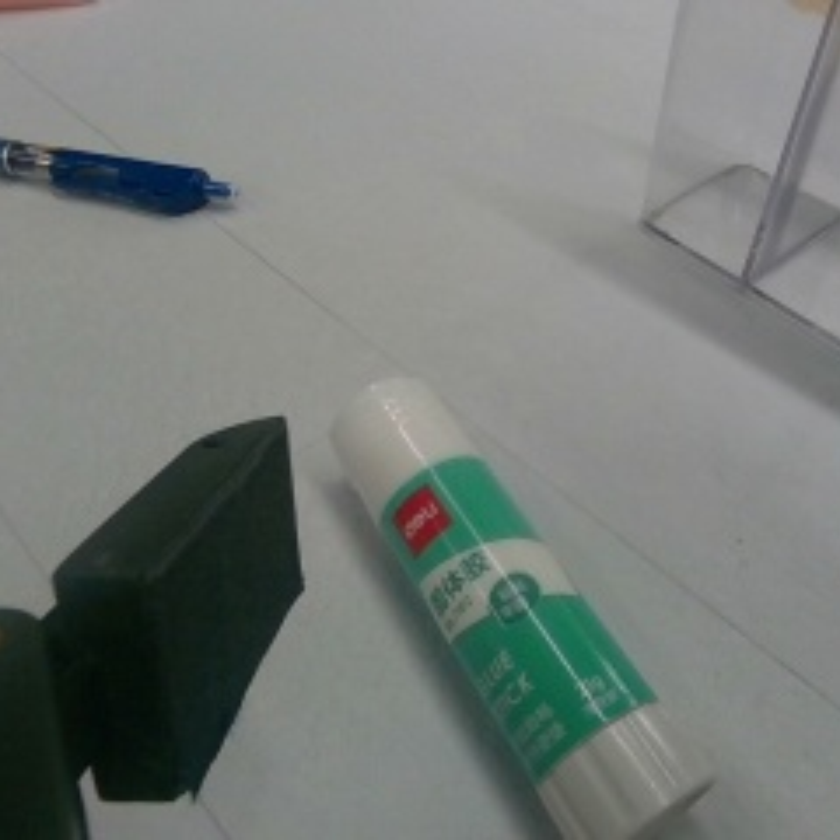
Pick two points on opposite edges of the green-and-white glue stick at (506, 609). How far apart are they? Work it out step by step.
True size ≈ 2.3 cm
Edges: (454, 649), (560, 570)
Size in pixels = √((560 - 454)² + (649 - 570)²) = 132 px
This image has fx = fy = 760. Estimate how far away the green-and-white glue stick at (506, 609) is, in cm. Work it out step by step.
Depth = focal length · true size / size in pixels = 760 · 2.3 / 132 = 13.2 cm
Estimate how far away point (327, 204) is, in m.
0.247
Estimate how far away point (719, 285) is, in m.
0.227
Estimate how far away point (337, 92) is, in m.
0.296
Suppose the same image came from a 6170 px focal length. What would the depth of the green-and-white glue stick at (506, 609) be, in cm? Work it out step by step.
Depth = focal length · true size / size in pixels = 6170 · 2.3 / 132 = 107.5 cm
